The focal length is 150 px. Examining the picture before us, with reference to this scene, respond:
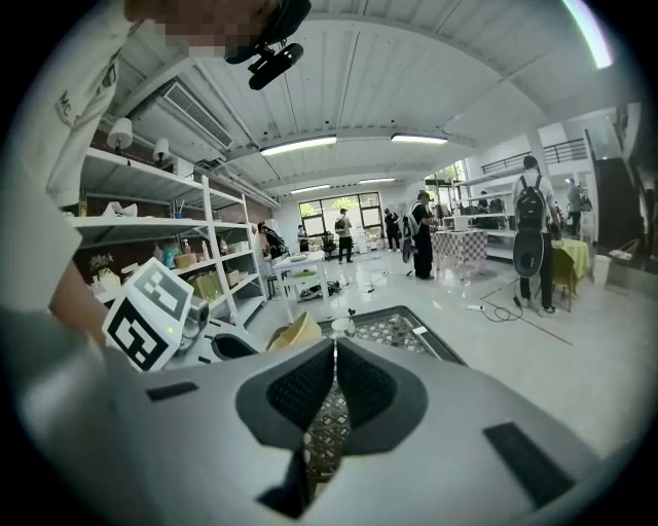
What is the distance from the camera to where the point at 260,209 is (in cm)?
446.8

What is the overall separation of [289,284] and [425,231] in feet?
7.149

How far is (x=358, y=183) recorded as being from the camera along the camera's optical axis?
4.516 m

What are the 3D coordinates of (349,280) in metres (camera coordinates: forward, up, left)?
(3.205, -0.417, -0.322)

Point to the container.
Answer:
(295, 332)

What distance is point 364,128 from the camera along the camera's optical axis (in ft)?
7.443

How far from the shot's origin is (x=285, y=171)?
3649 mm

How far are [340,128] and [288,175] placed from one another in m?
2.202

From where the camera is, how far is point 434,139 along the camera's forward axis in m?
2.086

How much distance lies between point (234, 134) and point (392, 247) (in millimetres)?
5363

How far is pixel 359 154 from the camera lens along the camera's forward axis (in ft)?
10.950

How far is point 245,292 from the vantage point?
8.630 feet

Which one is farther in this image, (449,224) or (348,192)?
(348,192)

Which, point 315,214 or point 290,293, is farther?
point 315,214

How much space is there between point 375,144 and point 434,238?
239.5 cm

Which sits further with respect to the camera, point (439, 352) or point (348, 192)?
point (348, 192)

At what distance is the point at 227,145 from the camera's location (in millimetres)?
1679

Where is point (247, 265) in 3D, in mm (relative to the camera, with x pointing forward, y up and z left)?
(2551, -81, 1535)
